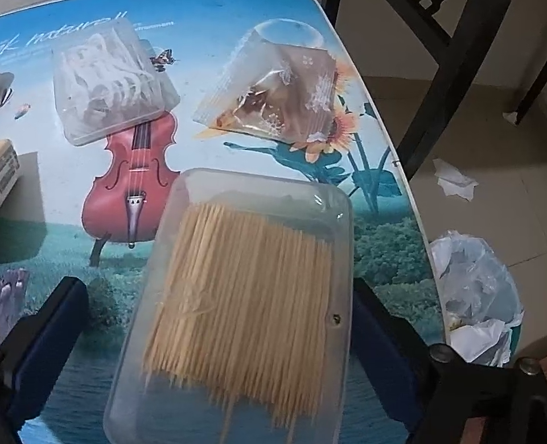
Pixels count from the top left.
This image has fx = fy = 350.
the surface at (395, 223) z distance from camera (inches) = 6
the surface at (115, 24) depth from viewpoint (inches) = 7
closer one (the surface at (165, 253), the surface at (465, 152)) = surface at (165, 253)
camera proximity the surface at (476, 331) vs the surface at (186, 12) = surface at (186, 12)
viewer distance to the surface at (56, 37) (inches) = 8
